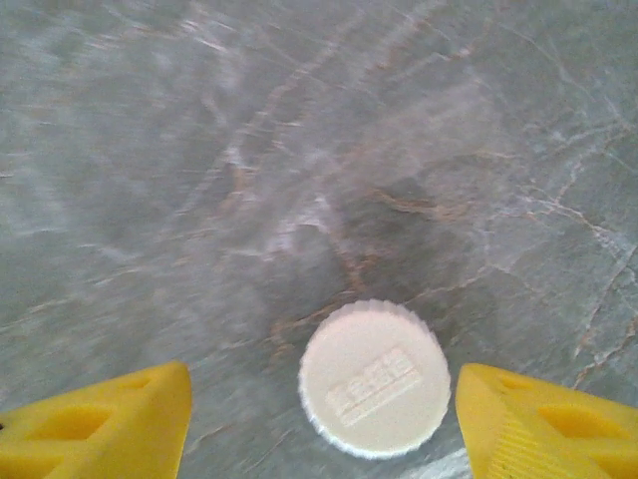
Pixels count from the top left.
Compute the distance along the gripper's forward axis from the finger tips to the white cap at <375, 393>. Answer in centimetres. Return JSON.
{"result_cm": 0.8}
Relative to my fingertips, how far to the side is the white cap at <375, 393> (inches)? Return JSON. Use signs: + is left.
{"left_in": -0.5}
